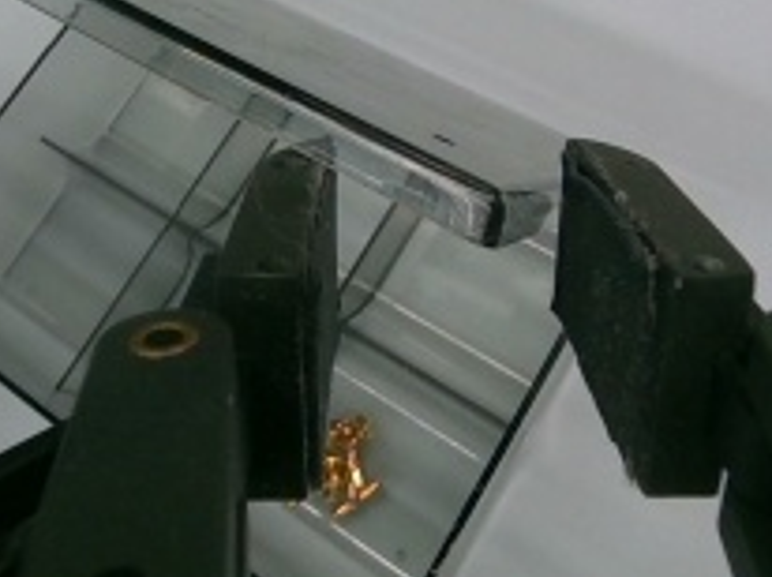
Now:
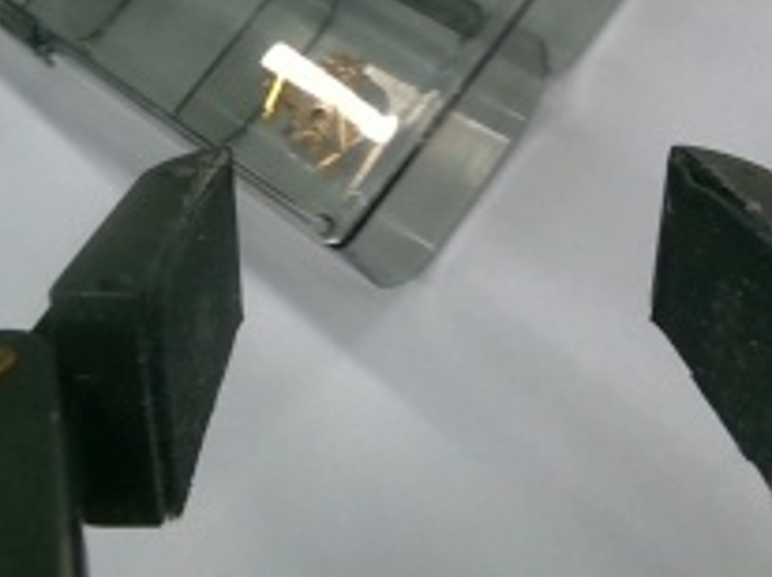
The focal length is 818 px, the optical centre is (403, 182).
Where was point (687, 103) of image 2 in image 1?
hidden
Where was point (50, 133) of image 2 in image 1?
hidden
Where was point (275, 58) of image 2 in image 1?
hidden
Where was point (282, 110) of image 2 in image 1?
hidden
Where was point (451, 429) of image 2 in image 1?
out of view
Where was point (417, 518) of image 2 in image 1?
out of view
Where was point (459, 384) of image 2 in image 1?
out of view
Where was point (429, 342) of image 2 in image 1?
out of view
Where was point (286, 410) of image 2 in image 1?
out of view
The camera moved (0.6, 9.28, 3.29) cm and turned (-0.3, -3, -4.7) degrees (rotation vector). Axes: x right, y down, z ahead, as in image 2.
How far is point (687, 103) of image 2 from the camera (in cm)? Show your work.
Match in image 1: hidden, so can't triangulate
Estimated depth ≈ 18.5 cm
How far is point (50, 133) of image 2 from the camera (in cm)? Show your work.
Match in image 1: hidden, so can't triangulate
Estimated depth ≈ 22.4 cm
